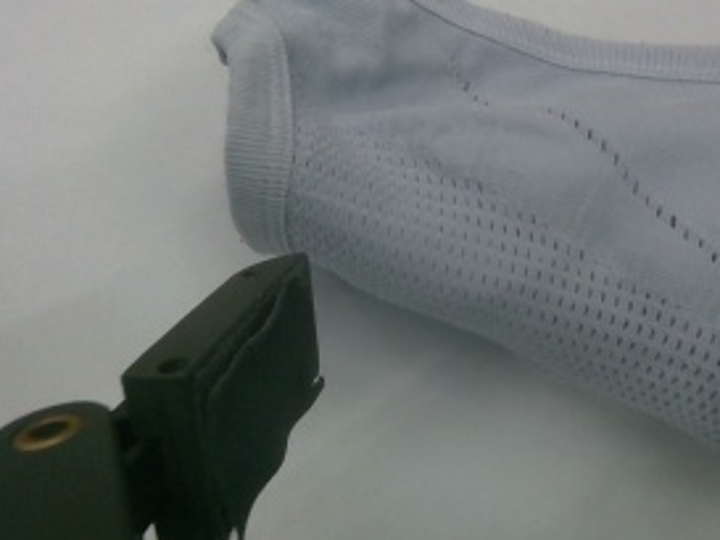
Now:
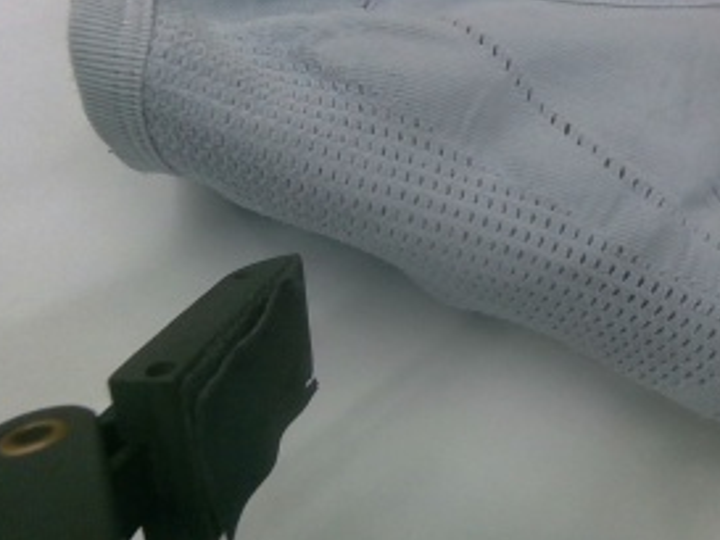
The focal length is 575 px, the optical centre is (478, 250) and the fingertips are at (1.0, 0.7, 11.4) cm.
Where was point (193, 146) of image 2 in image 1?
[329, 245]
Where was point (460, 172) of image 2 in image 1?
[573, 266]
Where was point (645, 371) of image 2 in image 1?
out of view
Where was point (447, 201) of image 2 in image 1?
[563, 295]
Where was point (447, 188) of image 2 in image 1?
[562, 282]
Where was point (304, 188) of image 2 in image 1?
[431, 284]
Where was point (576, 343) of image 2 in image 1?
[677, 424]
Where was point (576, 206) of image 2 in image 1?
[685, 300]
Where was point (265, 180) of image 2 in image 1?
[394, 276]
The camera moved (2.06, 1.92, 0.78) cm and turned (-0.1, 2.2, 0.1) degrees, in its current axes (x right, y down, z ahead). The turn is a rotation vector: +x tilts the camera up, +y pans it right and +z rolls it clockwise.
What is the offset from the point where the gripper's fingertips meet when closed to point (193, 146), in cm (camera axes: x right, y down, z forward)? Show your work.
Match in image 1: (329, 245)
Lens distortion: small
Corrected for the turn = (329, 245) rotated by (0.1, -2.2, -0.1) degrees = (305, 244)
Parallax in x = 305 − 193 = 112 px
Pixels from centre = 305 − 478 = -173 px
Depth = (focal length × move right − pixels from centre × move ahead) ÷ parallax = (575 × 2.06 − (-173) × 0.78) ÷ 112 = (1184.5 − (-134.94)) ÷ 112 = 1319.44 ÷ 112 = 11.8 cm
Right of the camera = (x − centre x) × depth ÷ focal length = (193 − 478) × 11.8 ÷ 575 = -5.8 cm
Down from the camera = (y − centre y) × depth ÷ focal length = (146 − 250) × 11.8 ÷ 575 = -2.1 cm
From the fingertips = (right, down, depth) − fingertips = (-5.8, -2.1, 11.8) − (1.0, 0.7, 11.4) = (-6.8, -2.8, 0.4) cm
If I closed now, would that point be between the fingertips? no
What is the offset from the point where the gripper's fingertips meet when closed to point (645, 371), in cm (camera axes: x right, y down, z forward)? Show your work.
Match in image 1: out of view, so can't triangulate
Depth by eye ≈ 15.1 cm
Right of the camera = (x − centre x) × depth ÷ focal length = (645 − 478) × 15.1 ÷ 575 = 4.4 cm
Down from the camera = (y − centre y) × depth ÷ focal length = (371 − 250) × 15.1 ÷ 575 = 3.2 cm
From the fingertips = (right, down, depth) − fingertips = (4.4, 3.2, 15.1) − (1.0, 0.7, 11.4) = (3.4, 2.5, 3.7) cm
If I closed now, would that point be between the fingertips? no
